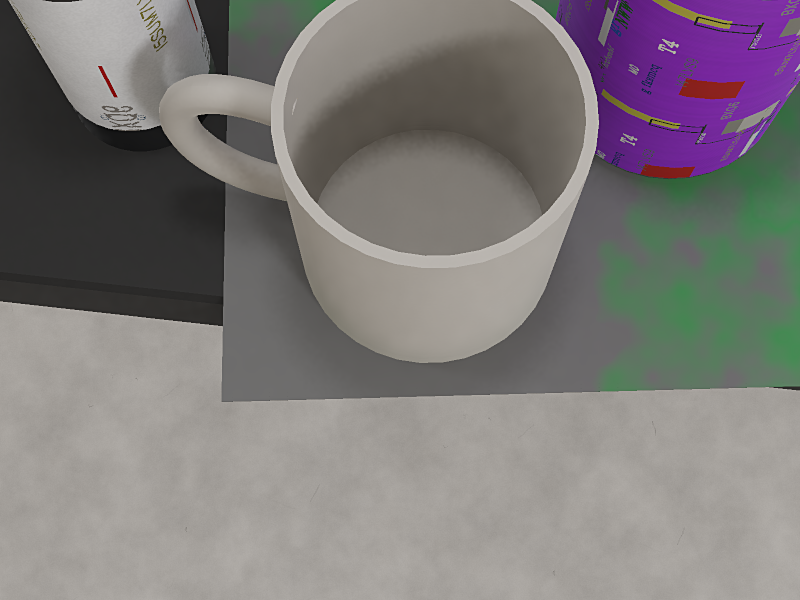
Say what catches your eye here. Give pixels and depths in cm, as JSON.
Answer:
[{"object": "mug", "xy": [414, 163], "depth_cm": 35.9}]

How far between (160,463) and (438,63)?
91.2 centimetres

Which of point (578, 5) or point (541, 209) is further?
point (541, 209)

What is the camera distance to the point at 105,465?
1.167 metres

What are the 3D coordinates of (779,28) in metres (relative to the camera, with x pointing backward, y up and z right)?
(-0.273, 0.064, 0.090)

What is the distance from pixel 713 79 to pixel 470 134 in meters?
0.086

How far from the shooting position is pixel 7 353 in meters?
1.203

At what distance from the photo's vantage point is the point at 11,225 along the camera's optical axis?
35.8cm

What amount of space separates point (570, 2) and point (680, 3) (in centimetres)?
5.3

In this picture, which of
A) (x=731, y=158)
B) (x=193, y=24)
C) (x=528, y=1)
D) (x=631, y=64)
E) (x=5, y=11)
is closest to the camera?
(x=528, y=1)

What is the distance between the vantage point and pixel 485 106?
0.338 metres

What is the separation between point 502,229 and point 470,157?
2.6cm

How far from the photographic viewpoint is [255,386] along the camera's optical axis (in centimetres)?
34.2

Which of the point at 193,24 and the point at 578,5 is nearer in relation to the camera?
the point at 578,5

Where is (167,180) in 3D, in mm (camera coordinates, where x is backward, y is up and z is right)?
(-363, 38, -73)

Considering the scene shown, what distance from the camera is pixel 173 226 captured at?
358 millimetres

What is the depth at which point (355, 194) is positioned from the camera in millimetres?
356

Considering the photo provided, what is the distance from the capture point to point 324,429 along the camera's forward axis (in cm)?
117.7
